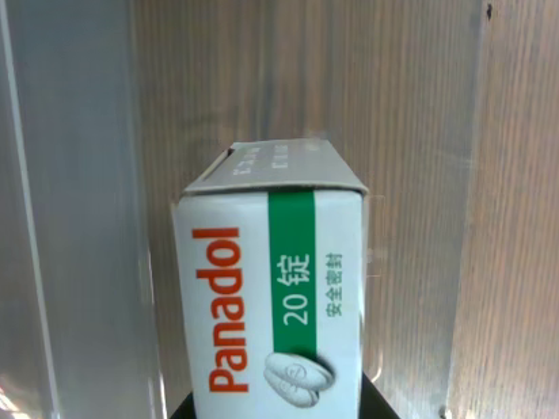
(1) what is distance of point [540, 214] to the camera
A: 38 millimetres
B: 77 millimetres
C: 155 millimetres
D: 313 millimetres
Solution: C: 155 millimetres
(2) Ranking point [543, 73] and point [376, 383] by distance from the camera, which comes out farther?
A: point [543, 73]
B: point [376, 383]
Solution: B: point [376, 383]
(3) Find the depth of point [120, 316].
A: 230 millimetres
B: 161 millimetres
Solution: B: 161 millimetres
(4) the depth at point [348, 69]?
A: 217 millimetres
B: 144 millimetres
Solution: B: 144 millimetres
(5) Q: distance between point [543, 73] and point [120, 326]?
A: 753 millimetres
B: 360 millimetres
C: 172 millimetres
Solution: C: 172 millimetres
